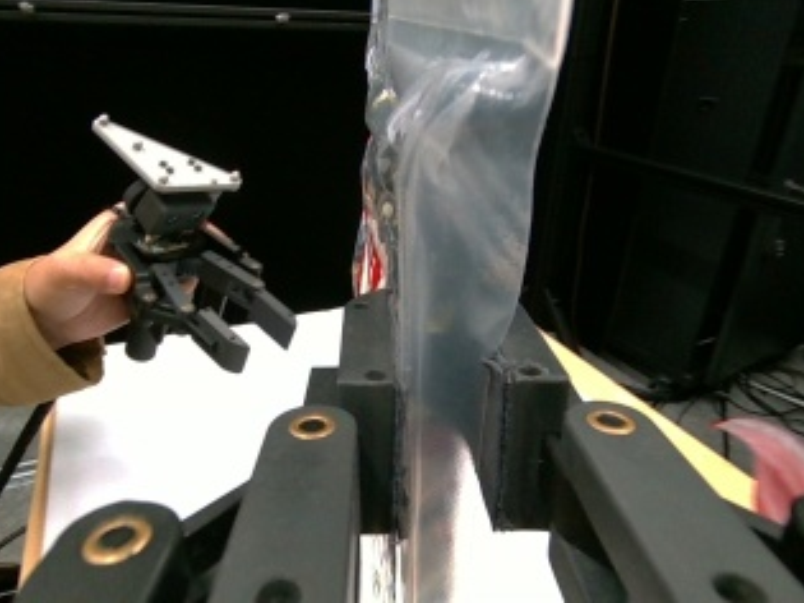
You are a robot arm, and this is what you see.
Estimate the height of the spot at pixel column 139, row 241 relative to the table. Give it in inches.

8.4 inches

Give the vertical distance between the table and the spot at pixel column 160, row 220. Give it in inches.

9.1 inches

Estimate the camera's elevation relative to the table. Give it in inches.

14.0 inches

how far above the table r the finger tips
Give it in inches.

11.7 inches

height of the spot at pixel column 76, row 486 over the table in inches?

0.0 inches

